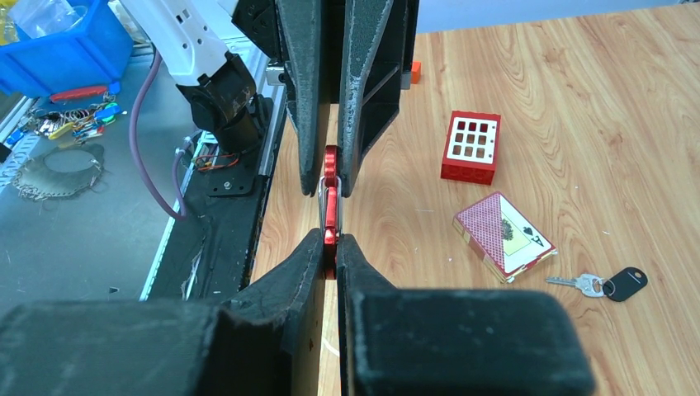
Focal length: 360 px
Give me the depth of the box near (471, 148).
450 mm
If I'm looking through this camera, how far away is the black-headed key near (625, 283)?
356 mm
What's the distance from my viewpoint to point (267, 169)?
521 mm
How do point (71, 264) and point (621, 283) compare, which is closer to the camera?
Point (621, 283)
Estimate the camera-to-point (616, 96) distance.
498 mm
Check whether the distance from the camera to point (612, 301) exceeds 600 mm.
No
